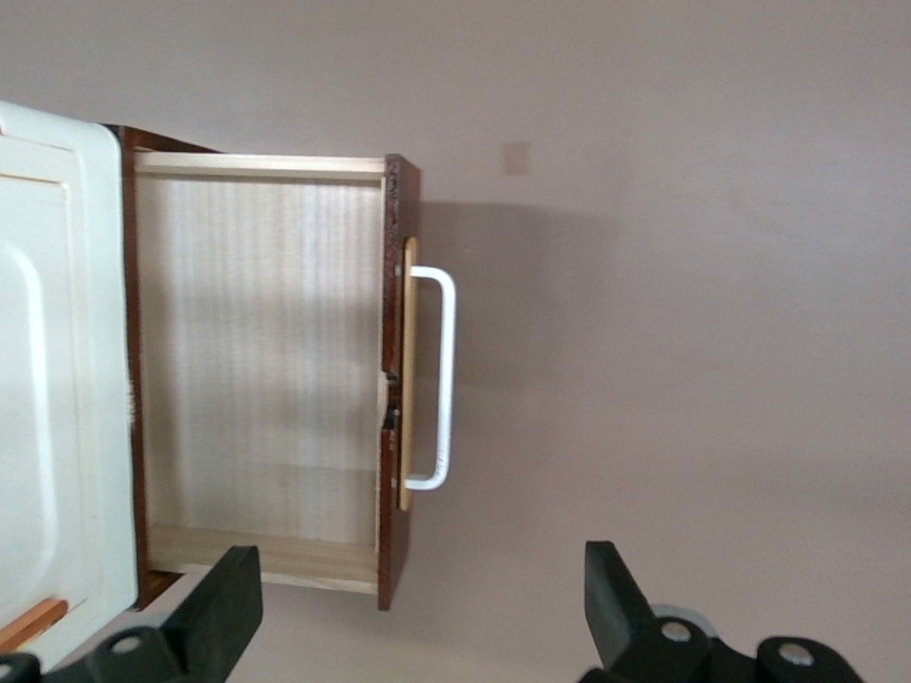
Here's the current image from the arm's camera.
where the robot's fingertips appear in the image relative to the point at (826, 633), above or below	Above.
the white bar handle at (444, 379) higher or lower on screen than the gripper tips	Higher.
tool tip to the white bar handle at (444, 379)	260 mm.
